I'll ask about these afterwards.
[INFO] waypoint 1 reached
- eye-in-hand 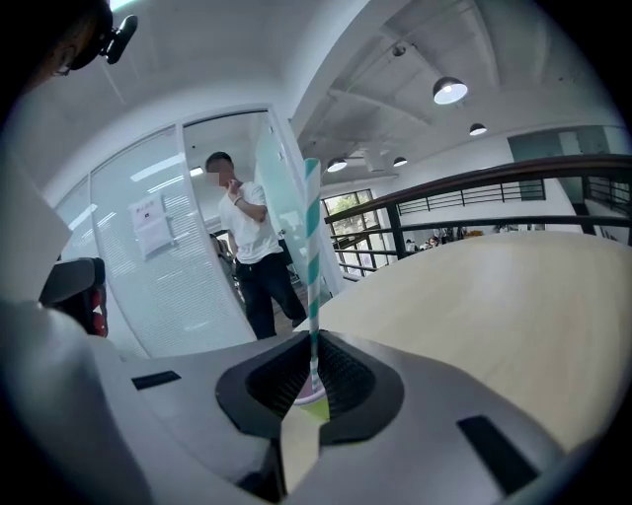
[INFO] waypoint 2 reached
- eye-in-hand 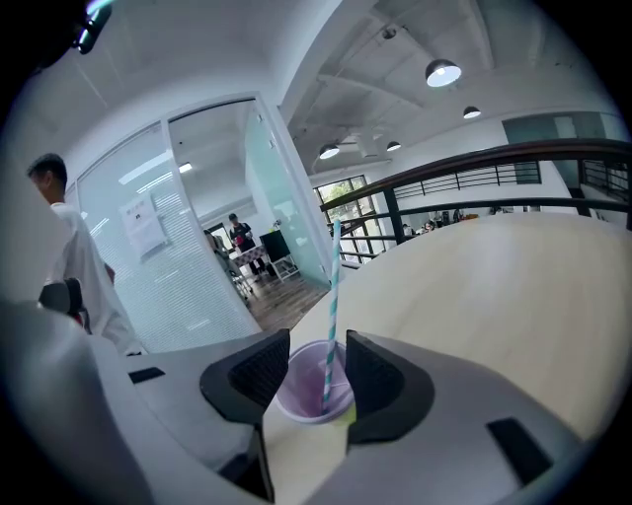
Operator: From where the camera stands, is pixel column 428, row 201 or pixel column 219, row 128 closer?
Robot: pixel column 219, row 128
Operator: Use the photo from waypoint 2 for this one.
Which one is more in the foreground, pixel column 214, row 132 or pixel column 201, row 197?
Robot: pixel column 214, row 132
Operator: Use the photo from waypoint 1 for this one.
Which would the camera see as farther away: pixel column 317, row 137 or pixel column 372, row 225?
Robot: pixel column 372, row 225
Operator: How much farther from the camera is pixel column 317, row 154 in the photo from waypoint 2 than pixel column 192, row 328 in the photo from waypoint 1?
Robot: 2.87 m
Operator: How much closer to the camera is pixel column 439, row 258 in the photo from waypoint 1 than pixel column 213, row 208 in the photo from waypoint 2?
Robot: 2.76 m
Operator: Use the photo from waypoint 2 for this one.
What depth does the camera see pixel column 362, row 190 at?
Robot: about 1.01 m
